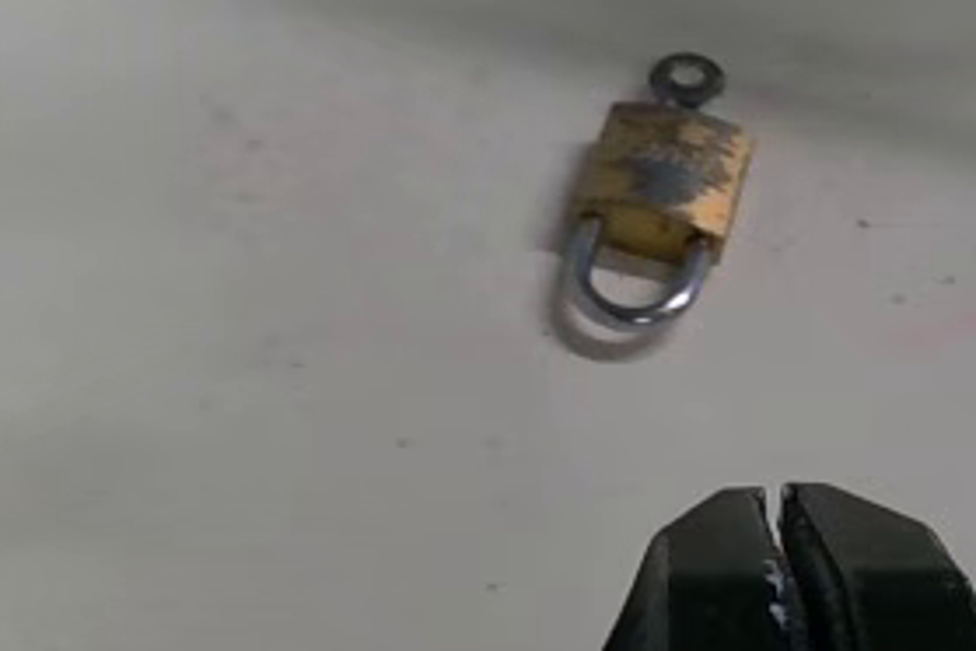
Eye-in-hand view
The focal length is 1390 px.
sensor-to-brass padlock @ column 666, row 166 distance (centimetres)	20
